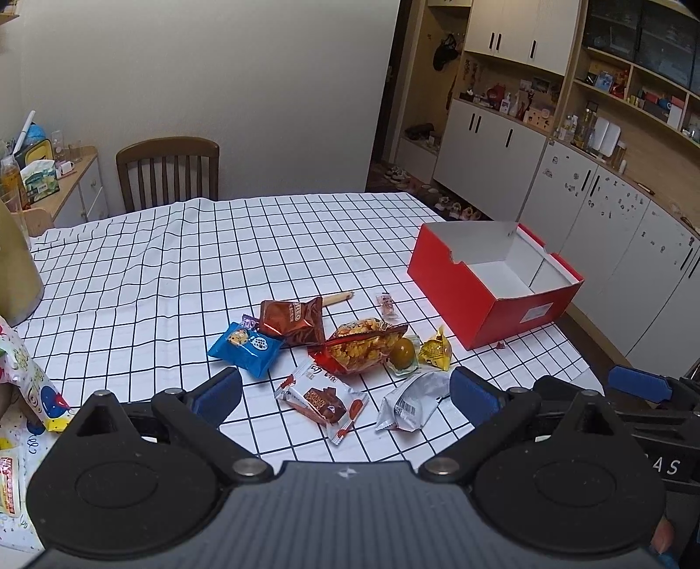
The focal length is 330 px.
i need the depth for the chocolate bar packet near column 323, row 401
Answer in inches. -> 13.5 inches
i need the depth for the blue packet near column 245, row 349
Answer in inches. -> 14.5 inches
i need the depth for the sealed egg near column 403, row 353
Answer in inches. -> 16.4 inches
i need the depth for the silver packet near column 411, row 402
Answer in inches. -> 14.4 inches
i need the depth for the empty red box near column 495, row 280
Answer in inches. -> 24.7 inches
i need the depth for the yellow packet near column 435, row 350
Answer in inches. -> 16.3 inches
